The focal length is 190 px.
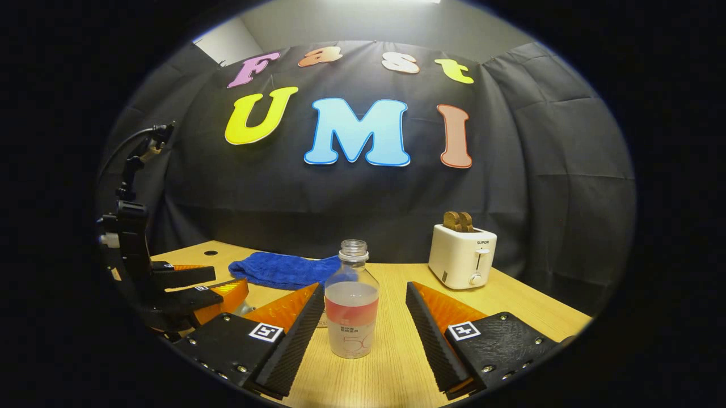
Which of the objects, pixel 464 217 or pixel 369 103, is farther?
pixel 369 103

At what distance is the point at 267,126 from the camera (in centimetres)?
58.0

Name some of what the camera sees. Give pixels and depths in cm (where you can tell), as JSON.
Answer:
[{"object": "white toaster", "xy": [463, 255], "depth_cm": 34.1}, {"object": "uncapped clear water bottle", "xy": [353, 303]}]

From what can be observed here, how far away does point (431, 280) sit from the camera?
443 mm

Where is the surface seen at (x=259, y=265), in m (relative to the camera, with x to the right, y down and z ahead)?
(-0.288, 0.176, 0.416)

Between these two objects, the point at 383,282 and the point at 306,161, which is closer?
the point at 383,282

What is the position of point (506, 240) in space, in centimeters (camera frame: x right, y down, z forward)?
(59.1, 15.0, 57.9)

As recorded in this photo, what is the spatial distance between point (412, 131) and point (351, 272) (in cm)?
59.2

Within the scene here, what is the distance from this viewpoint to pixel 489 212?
58.2 centimetres

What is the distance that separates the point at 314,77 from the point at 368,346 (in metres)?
1.000

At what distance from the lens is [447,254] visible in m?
0.396

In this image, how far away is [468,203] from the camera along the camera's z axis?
22.95 inches

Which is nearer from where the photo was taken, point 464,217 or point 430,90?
point 464,217

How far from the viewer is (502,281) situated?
0.363 m

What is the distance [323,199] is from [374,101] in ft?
1.519

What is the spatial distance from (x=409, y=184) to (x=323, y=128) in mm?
374

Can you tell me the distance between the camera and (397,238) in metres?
0.596

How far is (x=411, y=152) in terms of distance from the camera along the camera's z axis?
1.901ft
